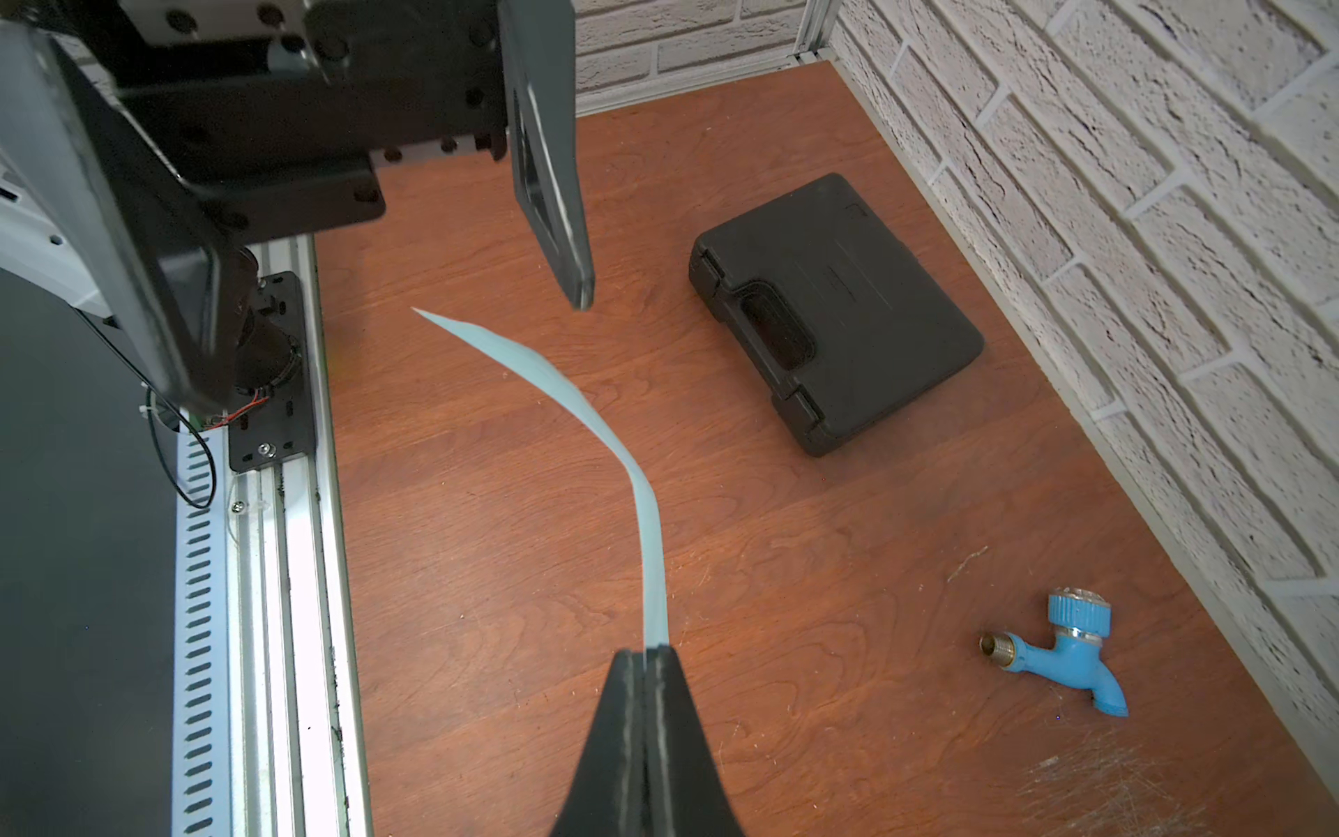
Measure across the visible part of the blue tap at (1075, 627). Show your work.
True size ≈ 7.5 cm
Opposite edges: (1052, 681), (1091, 592)
Apparent size = sqrt((1091 - 1052)^2 + (681 - 592)^2) = 97 px
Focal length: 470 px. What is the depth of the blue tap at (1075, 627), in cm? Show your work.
Depth = focal length * true size / apparent size = 470 * 7.5 / 97 = 36.3 cm
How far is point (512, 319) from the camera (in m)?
0.500
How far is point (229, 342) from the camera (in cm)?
13.5
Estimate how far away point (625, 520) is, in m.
0.431
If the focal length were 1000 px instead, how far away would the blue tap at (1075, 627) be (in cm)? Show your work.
Depth = focal length * true size / apparent size = 1000 * 7.5 / 97 = 77.3 cm
